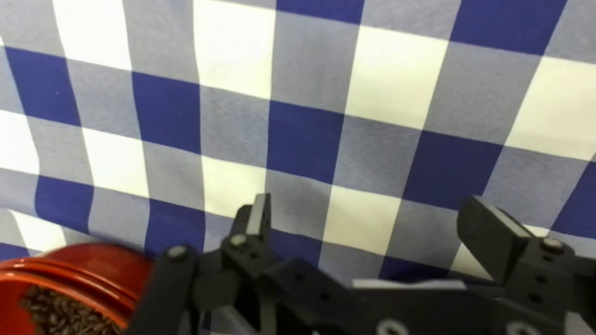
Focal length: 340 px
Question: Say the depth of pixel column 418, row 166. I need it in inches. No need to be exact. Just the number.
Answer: 7

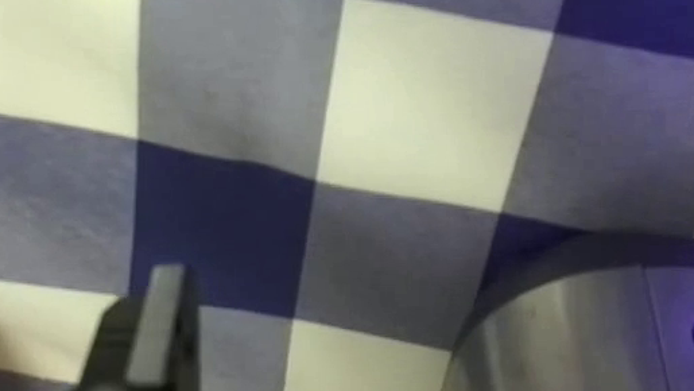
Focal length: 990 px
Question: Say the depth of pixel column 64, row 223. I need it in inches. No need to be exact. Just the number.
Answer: 9

